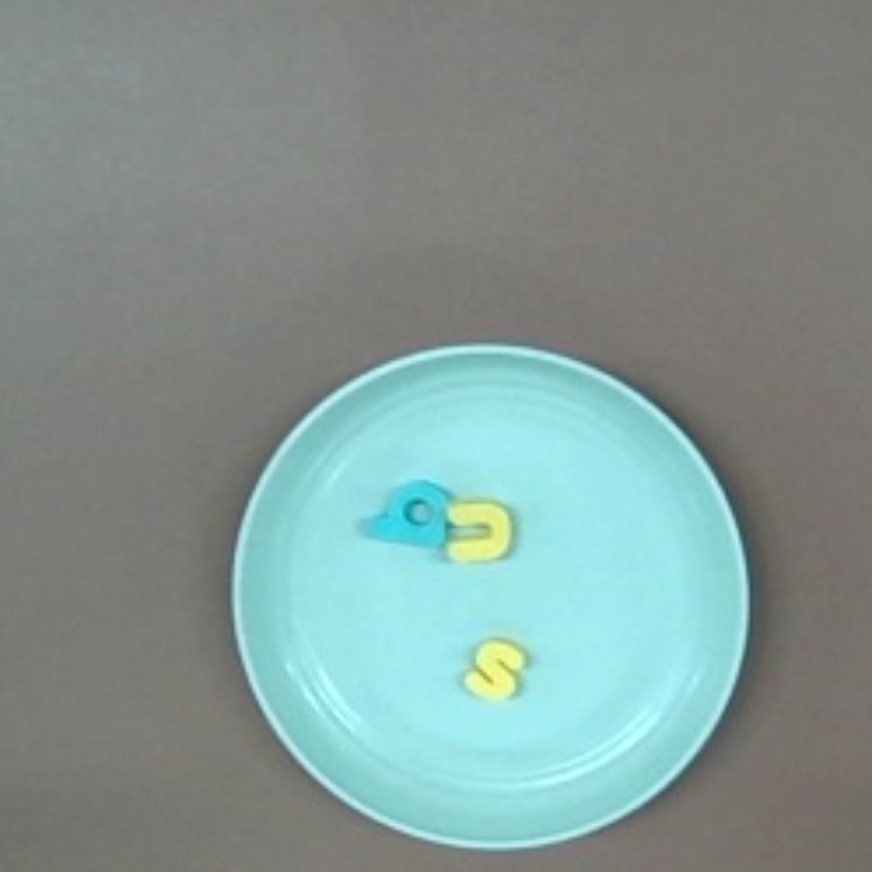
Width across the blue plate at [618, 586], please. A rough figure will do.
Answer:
20 centimetres
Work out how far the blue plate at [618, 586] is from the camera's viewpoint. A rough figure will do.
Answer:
54 centimetres
